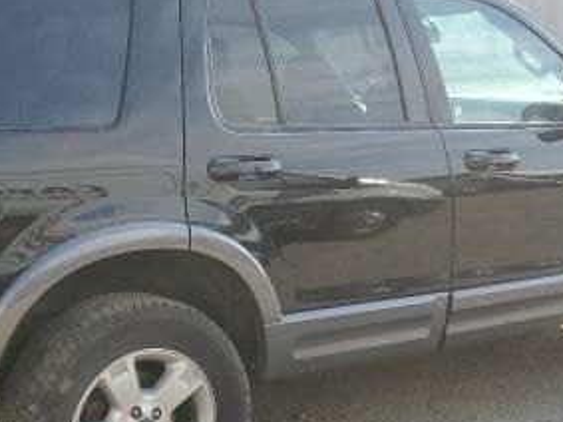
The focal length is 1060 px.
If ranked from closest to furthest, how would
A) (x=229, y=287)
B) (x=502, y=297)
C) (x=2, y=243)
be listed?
1. (x=2, y=243)
2. (x=229, y=287)
3. (x=502, y=297)

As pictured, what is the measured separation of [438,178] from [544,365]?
168 centimetres

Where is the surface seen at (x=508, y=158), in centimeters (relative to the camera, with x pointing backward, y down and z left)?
(-403, -20, -85)

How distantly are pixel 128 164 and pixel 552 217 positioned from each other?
6.07 feet

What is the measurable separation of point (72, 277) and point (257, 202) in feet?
2.10

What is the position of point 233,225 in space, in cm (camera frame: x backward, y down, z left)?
(-332, 5, 15)

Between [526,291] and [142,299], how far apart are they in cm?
166

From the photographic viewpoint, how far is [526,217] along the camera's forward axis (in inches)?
161

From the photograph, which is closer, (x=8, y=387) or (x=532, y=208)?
(x=8, y=387)

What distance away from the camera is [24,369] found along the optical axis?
9.81 feet

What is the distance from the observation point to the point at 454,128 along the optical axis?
12.9ft

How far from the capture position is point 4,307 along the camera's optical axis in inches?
114

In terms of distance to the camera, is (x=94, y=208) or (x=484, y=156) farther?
(x=484, y=156)

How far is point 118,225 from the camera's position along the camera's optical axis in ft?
10.1

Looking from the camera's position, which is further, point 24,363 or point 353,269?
point 353,269

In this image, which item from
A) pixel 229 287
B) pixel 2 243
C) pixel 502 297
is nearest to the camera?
pixel 2 243

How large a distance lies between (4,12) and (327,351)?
1.54 meters

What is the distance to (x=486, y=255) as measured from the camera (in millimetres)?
3998

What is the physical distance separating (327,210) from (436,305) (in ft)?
2.08

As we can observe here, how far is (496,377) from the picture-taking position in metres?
4.89

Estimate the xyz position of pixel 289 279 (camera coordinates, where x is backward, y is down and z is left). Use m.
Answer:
(-3.49, 0.23, -0.03)

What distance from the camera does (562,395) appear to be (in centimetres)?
466

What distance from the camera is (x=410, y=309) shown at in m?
3.81
